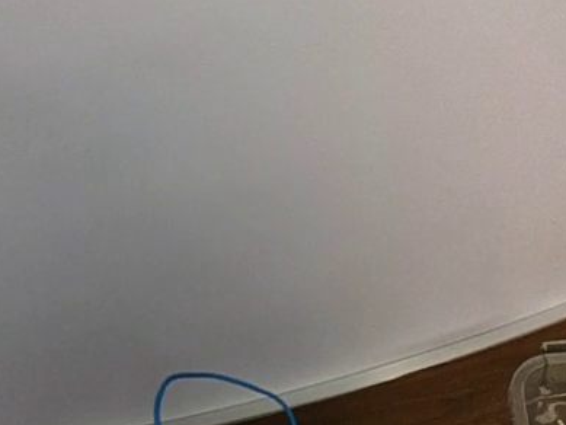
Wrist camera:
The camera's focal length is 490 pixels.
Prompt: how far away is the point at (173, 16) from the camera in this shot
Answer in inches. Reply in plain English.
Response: The distance between the lens and the point at (173, 16) is 12.5 in.

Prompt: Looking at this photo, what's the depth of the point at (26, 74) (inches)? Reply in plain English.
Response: From the lens, the point at (26, 74) is about 12.2 in away.

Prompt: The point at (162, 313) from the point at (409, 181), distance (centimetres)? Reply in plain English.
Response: Measured point to point, the point at (162, 313) and the point at (409, 181) are 25.2 cm apart.

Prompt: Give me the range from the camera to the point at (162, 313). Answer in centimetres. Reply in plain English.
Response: The point at (162, 313) sits 43.3 cm from the camera.

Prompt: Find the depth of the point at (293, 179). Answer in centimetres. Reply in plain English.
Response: The estimated depth of the point at (293, 179) from the camera is 39.5 cm.

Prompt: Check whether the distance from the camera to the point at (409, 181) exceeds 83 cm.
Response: no

